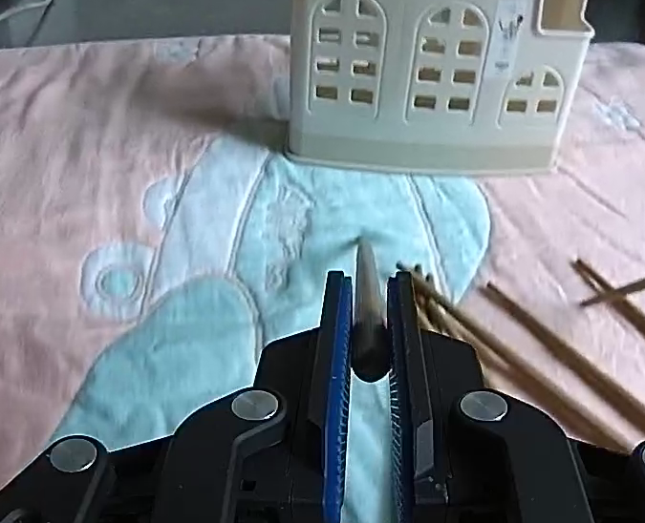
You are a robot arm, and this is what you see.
How far is the spot at 122,469 from the spot at 84,167?
A) 33.6 cm
B) 254.8 cm
C) 66.0 cm
D) 129.7 cm
A) 33.6 cm
How far is the spot at 524,243 from the spot at 419,250?
A) 3.9 cm
B) 2.2 cm
C) 1.3 cm
D) 6.7 cm
D) 6.7 cm
How far is the spot at 549,22 from the spot at 498,61?
A) 13.5 cm
B) 58.3 cm
C) 6.5 cm
D) 28.1 cm
C) 6.5 cm
